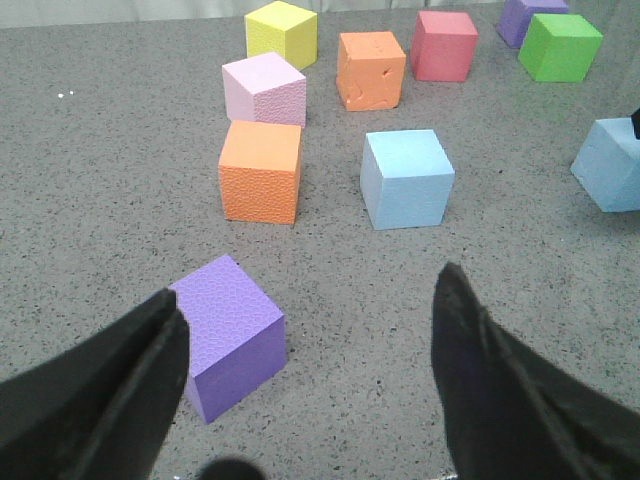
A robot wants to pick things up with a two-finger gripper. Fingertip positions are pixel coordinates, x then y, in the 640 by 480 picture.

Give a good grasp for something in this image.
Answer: [[328, 74], [409, 75]]

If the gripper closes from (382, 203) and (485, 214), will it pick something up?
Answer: No

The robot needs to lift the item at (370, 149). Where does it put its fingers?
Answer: [[352, 172], [456, 195]]

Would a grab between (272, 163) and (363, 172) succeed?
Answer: No

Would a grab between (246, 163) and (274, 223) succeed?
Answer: No

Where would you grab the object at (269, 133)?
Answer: [[215, 169], [311, 176]]

